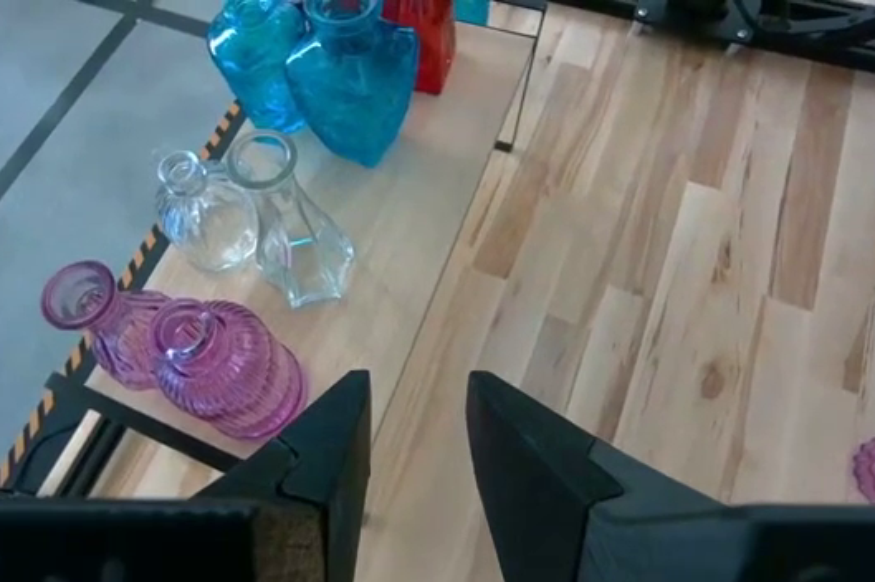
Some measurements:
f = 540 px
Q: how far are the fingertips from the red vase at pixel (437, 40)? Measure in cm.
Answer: 36.8 centimeters.
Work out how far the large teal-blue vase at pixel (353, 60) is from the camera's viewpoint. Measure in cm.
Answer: 32.8 centimeters.
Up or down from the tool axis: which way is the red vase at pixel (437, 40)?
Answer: Up.
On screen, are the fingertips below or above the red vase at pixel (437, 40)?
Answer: Below.
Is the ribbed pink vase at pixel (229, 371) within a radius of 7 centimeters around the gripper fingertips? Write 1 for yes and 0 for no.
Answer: 0
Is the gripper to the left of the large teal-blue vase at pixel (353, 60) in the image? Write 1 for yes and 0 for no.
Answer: 0
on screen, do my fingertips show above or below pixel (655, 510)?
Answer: Above.
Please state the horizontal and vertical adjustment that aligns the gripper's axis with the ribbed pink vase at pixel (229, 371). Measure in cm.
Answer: Left: 8.1 centimeters and down: 6.2 centimeters.
